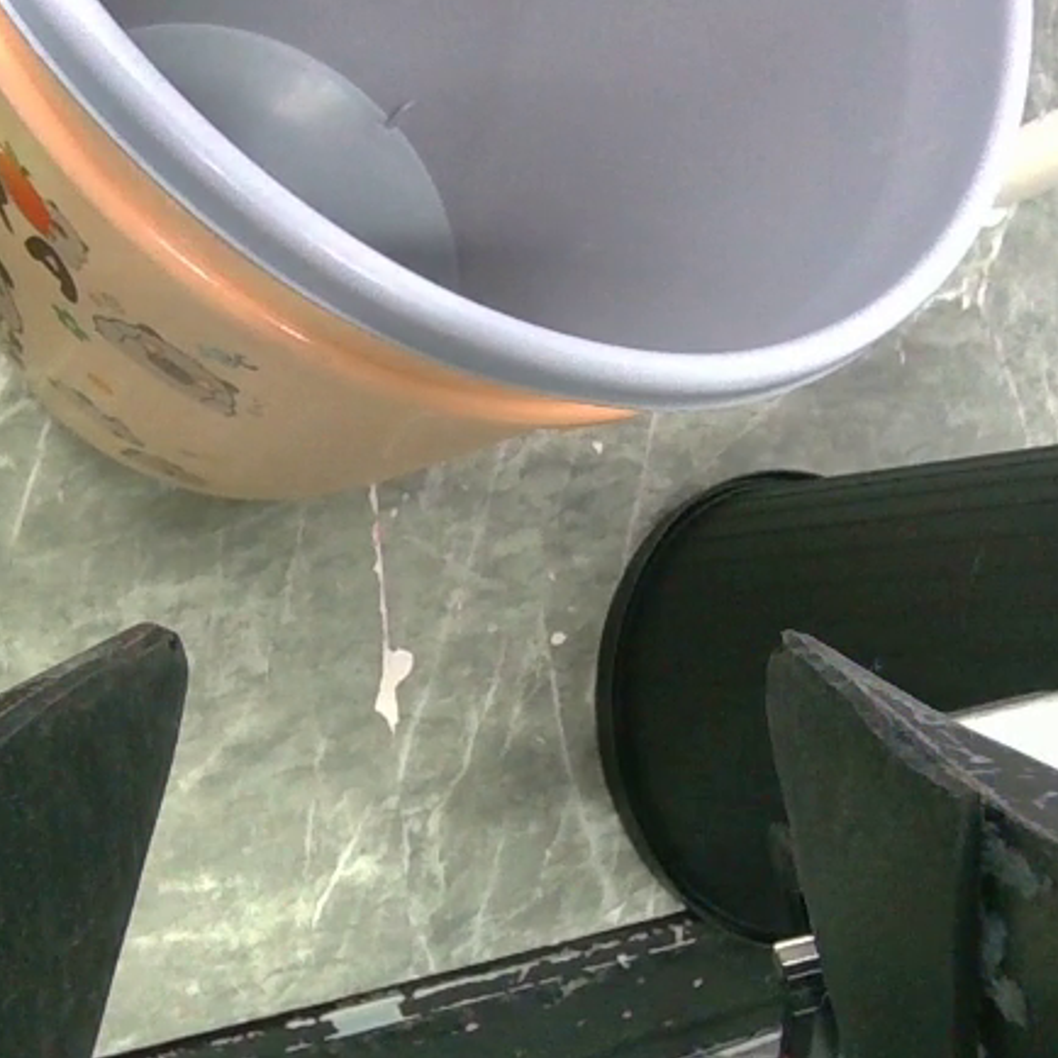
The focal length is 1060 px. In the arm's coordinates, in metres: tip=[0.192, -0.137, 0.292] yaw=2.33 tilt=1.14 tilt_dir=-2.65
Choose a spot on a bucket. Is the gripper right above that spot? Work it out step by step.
Bucket: pixel (420, 193)
Spot straight below the gripper: (117, 685)
Error right in the image ≈ 0.114 m
Error up in the image ≈ 0.224 m
Image right, in the arm's axes = (cos(yaw), sin(yaw)) = (cos(2.33), sin(2.33)) = (-0.688, 0.725)
Image up, in the arm's axes = (-sin(yaw), cos(yaw)) = (-0.725, -0.688)
Move = error right * image right + error up * image up = 0.114 * (-0.688, 0.725) + 0.224 * (-0.725, -0.688) = (-0.241, -0.071) m
Goal = tip + move = (0.192, -0.137) + (-0.241, -0.071) = (-0.049, -0.208) m
Distance to move = sqrt((-0.241)^2 + (-0.071)^2) = 0.251 m
Lined up (within 0.02 m)? 0.251 >= 0.02, so no
